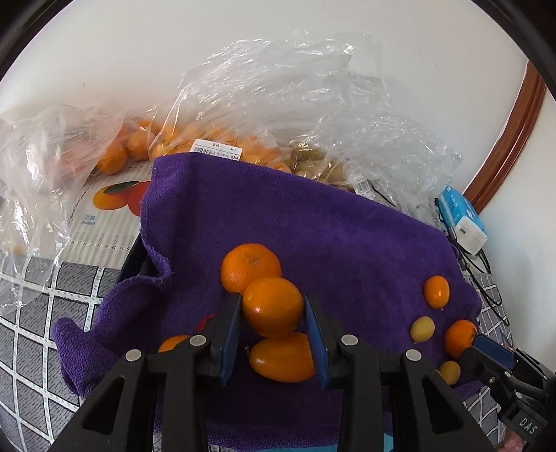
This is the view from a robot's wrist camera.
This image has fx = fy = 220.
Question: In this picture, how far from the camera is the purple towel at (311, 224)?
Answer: 0.209 metres

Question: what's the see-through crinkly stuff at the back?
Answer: clear plastic bags

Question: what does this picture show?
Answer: a gripper holding an orange fruit over a purple-lined container with other fruit in it.

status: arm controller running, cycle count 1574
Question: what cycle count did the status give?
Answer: 1574 cycles

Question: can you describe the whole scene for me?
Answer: a dark gripper is holding a round orange fruit above a container lined with purple cloth, with more fruit lying inside it. behind it there are clear plastic bags with orange fruit in them, and the surface underneath has a dark and white grid pattern. part of another dark gripper shows at the right edge.

